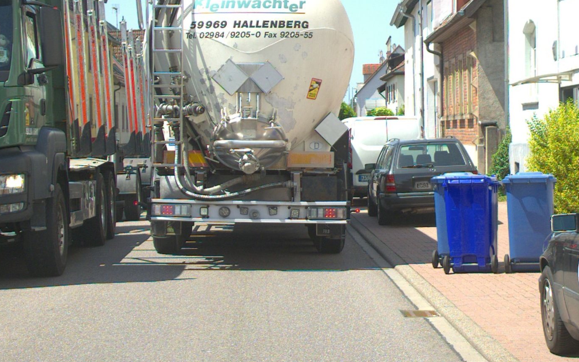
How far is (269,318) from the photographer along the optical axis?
40.2ft

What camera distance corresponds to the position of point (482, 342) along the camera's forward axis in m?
10.6

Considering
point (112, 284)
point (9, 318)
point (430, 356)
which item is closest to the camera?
point (430, 356)

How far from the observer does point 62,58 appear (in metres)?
15.4

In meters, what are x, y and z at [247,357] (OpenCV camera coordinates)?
(-0.29, 1.21, 9.98)

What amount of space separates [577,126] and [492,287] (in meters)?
8.09

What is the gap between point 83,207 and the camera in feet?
56.1

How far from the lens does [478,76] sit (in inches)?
1561

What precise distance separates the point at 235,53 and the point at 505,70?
827 inches

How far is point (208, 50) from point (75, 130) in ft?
7.55

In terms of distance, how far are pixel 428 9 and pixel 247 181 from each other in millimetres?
38143

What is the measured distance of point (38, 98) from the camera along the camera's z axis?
15.2m

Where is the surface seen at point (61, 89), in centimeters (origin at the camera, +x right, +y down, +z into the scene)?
(-247, -99, 1569)

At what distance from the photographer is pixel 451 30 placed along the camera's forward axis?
41718 mm

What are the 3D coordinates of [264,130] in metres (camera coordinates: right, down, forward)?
(-0.28, -0.56, 16.15)

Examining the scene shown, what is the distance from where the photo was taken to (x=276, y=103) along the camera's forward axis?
16.2 m

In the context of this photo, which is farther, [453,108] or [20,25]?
[453,108]

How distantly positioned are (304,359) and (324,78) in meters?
7.02

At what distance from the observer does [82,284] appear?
1479cm

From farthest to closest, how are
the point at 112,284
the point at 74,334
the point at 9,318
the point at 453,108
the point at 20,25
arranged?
the point at 453,108, the point at 20,25, the point at 112,284, the point at 9,318, the point at 74,334

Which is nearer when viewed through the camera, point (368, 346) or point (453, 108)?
point (368, 346)

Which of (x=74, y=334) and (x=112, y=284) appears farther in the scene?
(x=112, y=284)

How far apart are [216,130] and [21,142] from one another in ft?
7.88
